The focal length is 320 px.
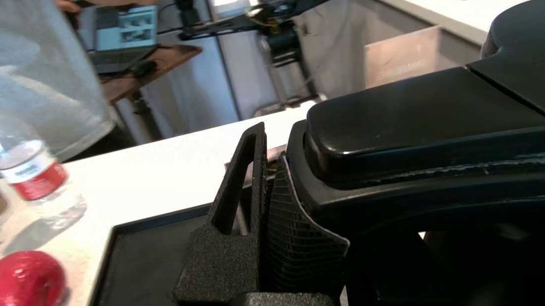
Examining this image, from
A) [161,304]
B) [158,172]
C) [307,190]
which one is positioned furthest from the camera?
[158,172]

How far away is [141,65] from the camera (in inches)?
45.11

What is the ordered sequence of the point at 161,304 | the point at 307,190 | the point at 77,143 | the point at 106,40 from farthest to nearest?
1. the point at 106,40
2. the point at 77,143
3. the point at 161,304
4. the point at 307,190

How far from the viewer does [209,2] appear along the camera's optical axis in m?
1.428

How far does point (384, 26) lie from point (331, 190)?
1290mm

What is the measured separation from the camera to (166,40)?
4.496 ft

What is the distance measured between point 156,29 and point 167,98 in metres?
0.490

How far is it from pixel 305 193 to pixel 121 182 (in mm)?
536

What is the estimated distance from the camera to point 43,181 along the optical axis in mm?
429

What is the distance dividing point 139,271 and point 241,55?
1472 mm

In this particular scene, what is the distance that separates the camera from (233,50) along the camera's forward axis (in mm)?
1677

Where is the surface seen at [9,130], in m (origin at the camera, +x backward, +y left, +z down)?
(-0.399, 0.334, -0.029)

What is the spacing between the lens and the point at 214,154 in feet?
1.803

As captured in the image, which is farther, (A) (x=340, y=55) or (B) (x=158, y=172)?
(A) (x=340, y=55)

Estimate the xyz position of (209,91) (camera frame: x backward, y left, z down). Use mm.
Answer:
(-1772, 349, -342)

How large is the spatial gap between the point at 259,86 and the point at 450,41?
3.636ft

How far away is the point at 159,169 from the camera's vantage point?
0.542 m

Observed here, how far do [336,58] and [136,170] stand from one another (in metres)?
1.356

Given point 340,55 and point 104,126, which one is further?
point 340,55

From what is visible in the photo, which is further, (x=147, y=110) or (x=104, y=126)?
(x=147, y=110)

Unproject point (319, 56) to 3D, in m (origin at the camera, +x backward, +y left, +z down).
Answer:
(-1.654, -0.240, -0.495)

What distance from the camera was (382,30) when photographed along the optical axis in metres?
1.221

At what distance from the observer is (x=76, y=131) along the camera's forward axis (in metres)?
0.678
